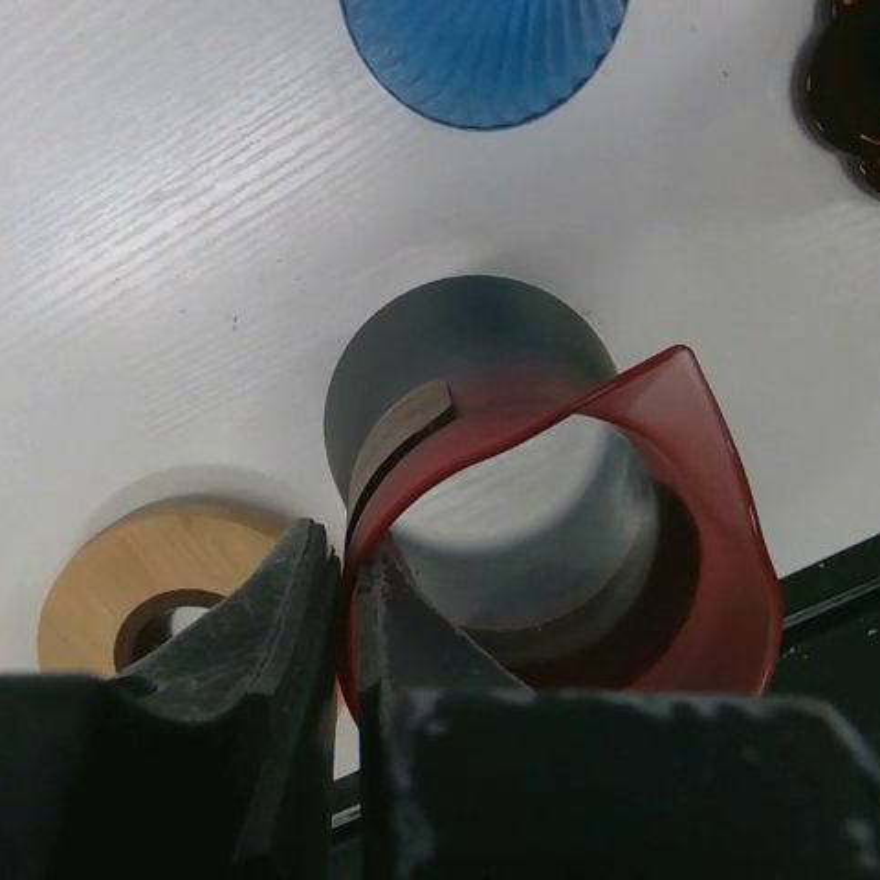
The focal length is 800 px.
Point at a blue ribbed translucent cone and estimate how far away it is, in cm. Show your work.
Pixel: (481, 63)
Opposite edges: (367, 65), (598, 65)
Apparent span = 598 - 367 = 231 px
Actual span ~ 7.6 cm
Distance = focal length * actual span / apparent span = 800 * 7.6 / 231 = 26.3 cm
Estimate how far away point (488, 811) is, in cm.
3.1
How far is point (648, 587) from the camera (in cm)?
16.5
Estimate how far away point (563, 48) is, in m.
0.257
